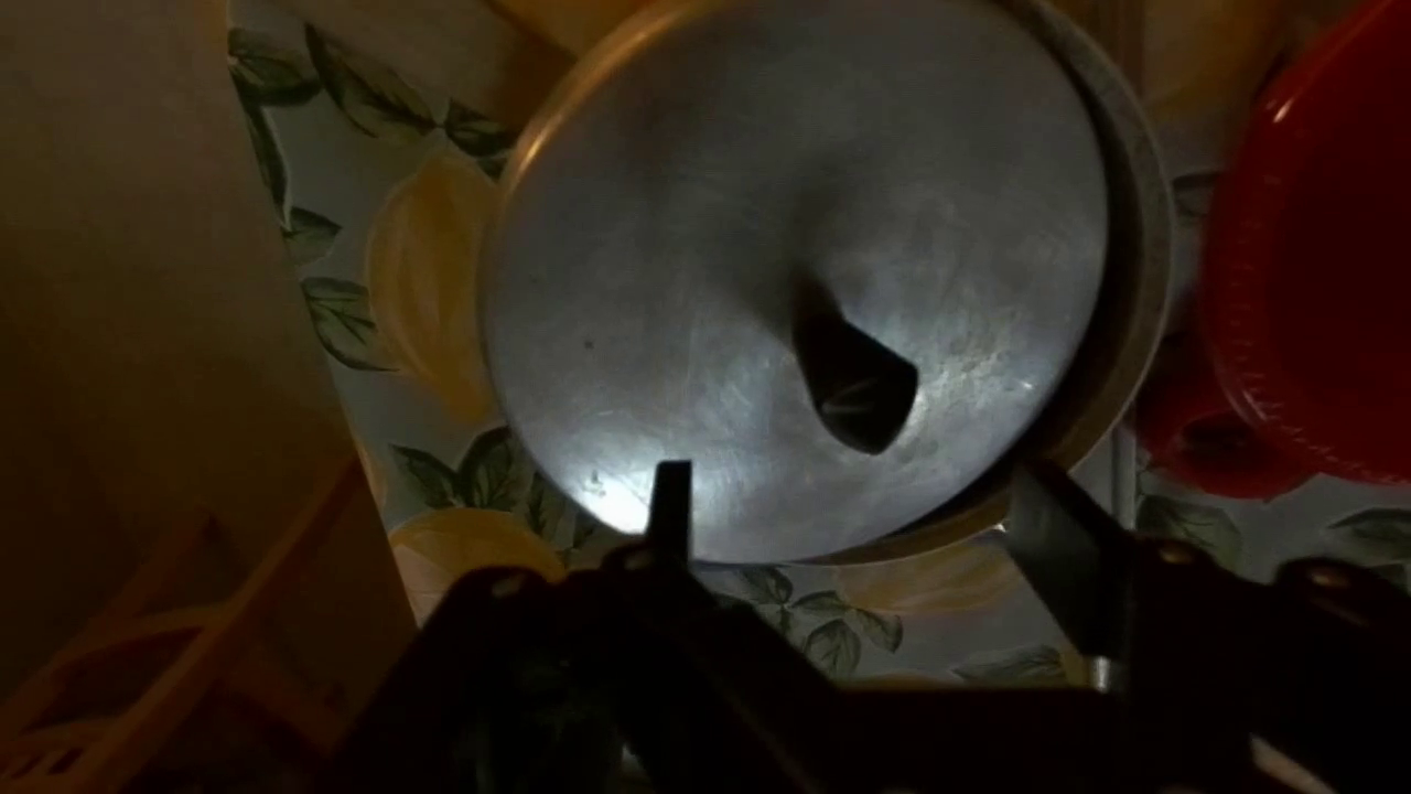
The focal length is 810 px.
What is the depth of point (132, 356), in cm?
117.2
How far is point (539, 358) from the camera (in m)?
0.18
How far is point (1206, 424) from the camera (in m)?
0.25
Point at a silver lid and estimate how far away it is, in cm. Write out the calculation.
Position in the image: (708, 276)
Edge pixels: (480, 282), (1160, 282)
Size in the image = 1160 − 480 = 680 px
Actual size ≈ 16.1 cm
Depth = focal length × actual size / size in the image = 810 × 16.1 / 680 = 19.2 cm
